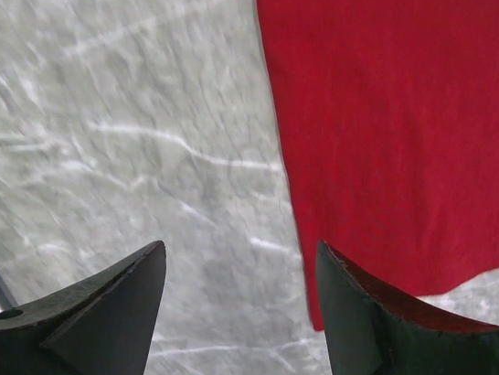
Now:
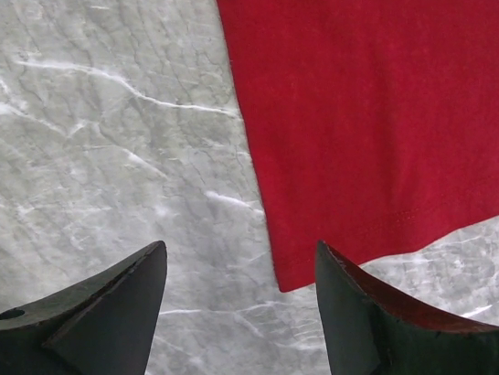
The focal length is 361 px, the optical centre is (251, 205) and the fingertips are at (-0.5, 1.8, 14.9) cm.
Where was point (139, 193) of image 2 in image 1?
[189, 239]
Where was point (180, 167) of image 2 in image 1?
[228, 217]
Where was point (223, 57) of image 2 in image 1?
[272, 120]
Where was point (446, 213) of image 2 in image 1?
[472, 258]
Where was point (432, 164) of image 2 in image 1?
[460, 213]
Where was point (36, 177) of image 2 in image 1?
[98, 225]
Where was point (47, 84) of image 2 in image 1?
[115, 144]
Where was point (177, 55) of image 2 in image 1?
[231, 119]
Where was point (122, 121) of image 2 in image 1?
[178, 176]
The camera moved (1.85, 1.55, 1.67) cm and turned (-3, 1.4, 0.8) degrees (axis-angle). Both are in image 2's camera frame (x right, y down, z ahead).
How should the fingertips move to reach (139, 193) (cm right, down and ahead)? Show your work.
Same point in image 1: (189, 239)
Lens distortion: small
Corrected for the turn = (189, 239) rotated by (3, -1.4, -0.8) degrees = (180, 221)
Shift in x = 180 - 139 = 41 px
Pixels from centre = 180 - 251 = -71 px
Depth = (focal length * move right - pixels from centre * move ahead) / shift = (361 * 1.85 - (-71) * 1.67) / 41 = (667.85 - (-118.57)) / 41 = 786.42 / 41 = 19.2 cm
Right of the camera = (x - centre x) * depth / focal length = (139 - 251) * 19.2 / 361 = -6.0 cm
Down from the camera = (y - centre y) * depth / focal length = (193 - 205) * 19.2 / 361 = -0.6 cm
From the fingertips = (right, down, depth) - fingertips = (-6.0, -0.6, 19.2) - (-0.5, 1.8, 14.9) = (-5.5, -2.4, 4.3) cm
Between the fingers? no
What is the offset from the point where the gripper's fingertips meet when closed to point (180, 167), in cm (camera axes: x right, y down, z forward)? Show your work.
Same point in image 1: (228, 217)
Lens distortion: small
Corrected for the turn = (228, 217) rotated by (3, -1.4, -0.8) degrees = (219, 198)
Shift in x = 219 - 180 = 39 px
Pixels from centre = 219 - 251 = -32 px
Depth = (focal length * move right - pixels from centre * move ahead) / shift = (361 * 1.85 - (-32) * 1.67) / 39 = (667.85 - (-53.44)) / 39 = 721.29 / 39 = 18.5 cm
Right of the camera = (x - centre x) * depth / focal length = (180 - 251) * 18.5 / 361 = -3.6 cm
Down from the camera = (y - centre y) * depth / focal length = (167 - 205) * 18.5 / 361 = -1.9 cm
From the fingertips = (right, down, depth) - fingertips = (-3.6, -1.9, 18.5) - (-0.5, 1.8, 14.9) = (-3.1, -3.7, 3.6) cm
Between the fingers? no
